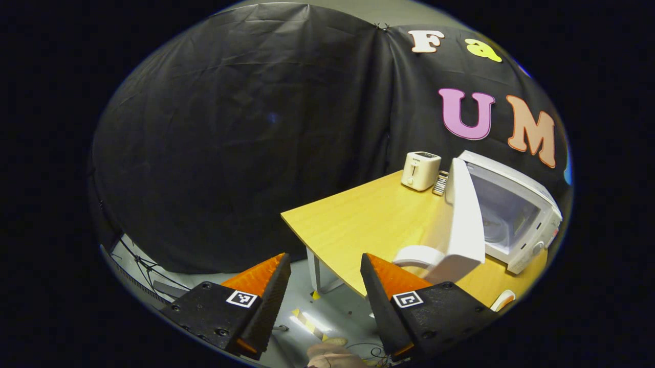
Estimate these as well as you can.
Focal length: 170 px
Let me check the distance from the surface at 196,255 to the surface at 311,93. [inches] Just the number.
42.2
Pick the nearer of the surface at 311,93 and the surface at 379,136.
surface at 311,93
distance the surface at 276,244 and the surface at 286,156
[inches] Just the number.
21.3
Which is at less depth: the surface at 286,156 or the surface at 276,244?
surface at 286,156
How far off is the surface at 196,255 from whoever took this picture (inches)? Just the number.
23.6
